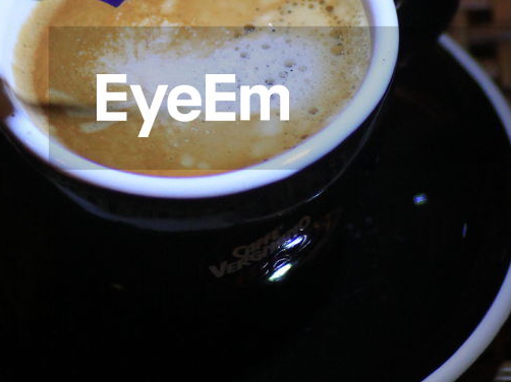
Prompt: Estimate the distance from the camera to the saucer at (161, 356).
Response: 358 mm

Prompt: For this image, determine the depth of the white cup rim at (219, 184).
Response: 322 mm

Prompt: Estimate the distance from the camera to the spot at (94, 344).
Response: 361 mm

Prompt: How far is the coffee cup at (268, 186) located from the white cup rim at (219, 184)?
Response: 10 mm

